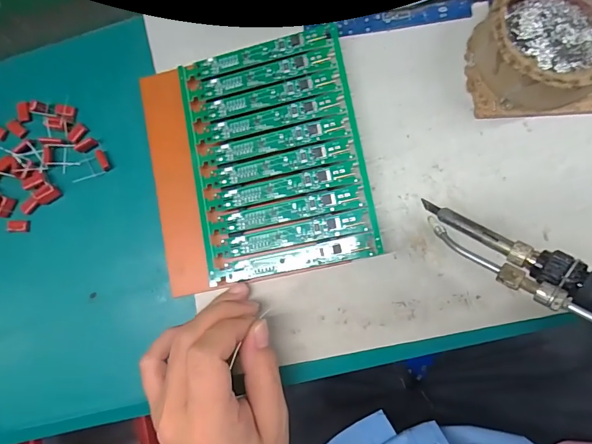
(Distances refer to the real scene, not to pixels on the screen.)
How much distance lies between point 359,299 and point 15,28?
1.202 feet

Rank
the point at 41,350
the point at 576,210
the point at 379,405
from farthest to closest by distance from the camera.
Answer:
the point at 379,405 > the point at 41,350 > the point at 576,210

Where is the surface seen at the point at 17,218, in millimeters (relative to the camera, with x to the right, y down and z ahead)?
(-219, -3, 314)

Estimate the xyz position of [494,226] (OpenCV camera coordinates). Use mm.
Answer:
(134, 3, 253)

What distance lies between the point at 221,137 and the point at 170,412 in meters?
0.18

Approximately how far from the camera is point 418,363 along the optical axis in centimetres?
55.2

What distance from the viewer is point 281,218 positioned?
26.7cm

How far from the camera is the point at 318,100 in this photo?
26.9 centimetres

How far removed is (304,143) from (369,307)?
0.12 m

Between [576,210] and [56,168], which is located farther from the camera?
[56,168]

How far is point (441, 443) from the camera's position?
353 mm

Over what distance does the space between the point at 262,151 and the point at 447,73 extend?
14.3cm

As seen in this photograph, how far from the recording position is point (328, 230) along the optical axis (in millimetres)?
259

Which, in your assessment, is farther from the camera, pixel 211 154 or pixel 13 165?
pixel 13 165

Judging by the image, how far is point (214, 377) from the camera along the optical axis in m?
0.20

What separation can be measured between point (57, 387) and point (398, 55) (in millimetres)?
368

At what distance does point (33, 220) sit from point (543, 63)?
15.51 inches

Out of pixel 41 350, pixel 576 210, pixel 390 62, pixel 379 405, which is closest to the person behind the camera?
pixel 576 210

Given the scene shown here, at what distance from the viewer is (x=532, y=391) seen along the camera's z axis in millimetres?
416

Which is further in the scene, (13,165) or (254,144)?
(13,165)

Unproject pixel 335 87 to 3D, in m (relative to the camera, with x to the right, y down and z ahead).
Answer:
(0.028, -0.094, 0.267)

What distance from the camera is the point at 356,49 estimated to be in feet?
0.91

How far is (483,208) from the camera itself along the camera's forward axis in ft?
0.84
